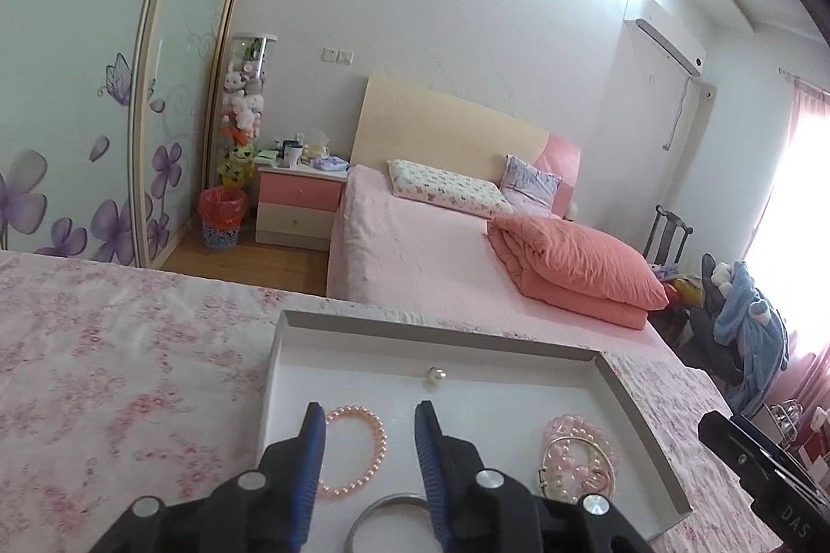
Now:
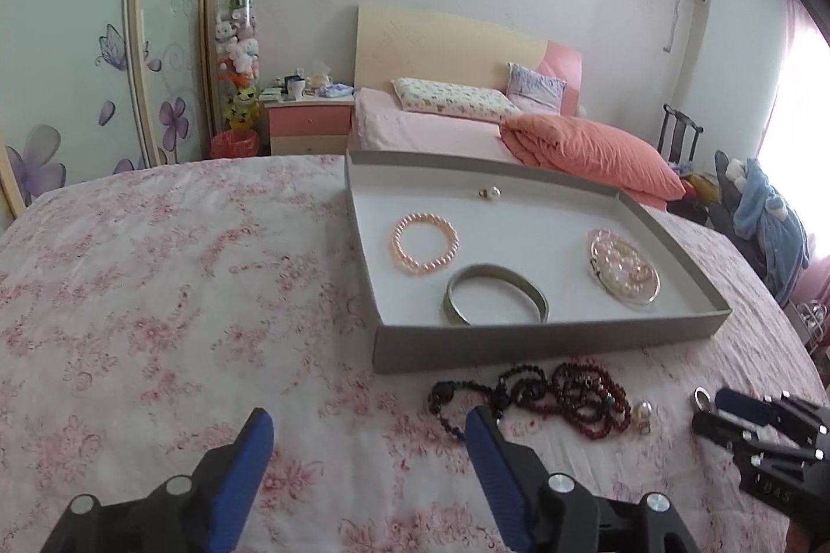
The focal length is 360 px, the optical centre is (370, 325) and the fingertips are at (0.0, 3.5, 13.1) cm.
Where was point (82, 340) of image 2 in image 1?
[1, 485]
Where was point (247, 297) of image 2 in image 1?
[147, 496]
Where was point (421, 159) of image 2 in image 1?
[365, 327]
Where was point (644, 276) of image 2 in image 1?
[598, 486]
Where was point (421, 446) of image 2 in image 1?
out of view
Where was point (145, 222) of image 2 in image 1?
[70, 349]
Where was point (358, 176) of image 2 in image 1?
[291, 341]
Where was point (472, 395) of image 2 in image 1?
out of view
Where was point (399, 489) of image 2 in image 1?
out of view
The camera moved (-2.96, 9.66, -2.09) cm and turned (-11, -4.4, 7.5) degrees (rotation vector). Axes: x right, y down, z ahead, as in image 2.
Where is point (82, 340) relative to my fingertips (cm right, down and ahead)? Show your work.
Same point in image 1: (1, 485)
Lens distortion: too large to triangulate
Depth ≈ 17.1 cm
Right of the camera ≈ -18.1 cm
Down from the camera ≈ 1.0 cm
From the fingertips = (right, down, depth) − fingertips = (-18.1, 1.0, 17.1) − (0.0, 3.5, 13.1) = (-18.1, -2.5, 4.0) cm
Would the fingertips close on that exact spot? no
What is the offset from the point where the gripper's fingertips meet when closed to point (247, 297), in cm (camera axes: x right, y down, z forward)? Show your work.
Same point in image 1: (147, 496)
Lens distortion: too large to triangulate
Depth ≈ 20.6 cm
Right of the camera ≈ -7.3 cm
Down from the camera ≈ -1.7 cm
From the fingertips = (right, down, depth) − fingertips = (-7.3, -1.7, 20.6) − (0.0, 3.5, 13.1) = (-7.3, -5.2, 7.5) cm
Would the fingertips close on that exact spot? no
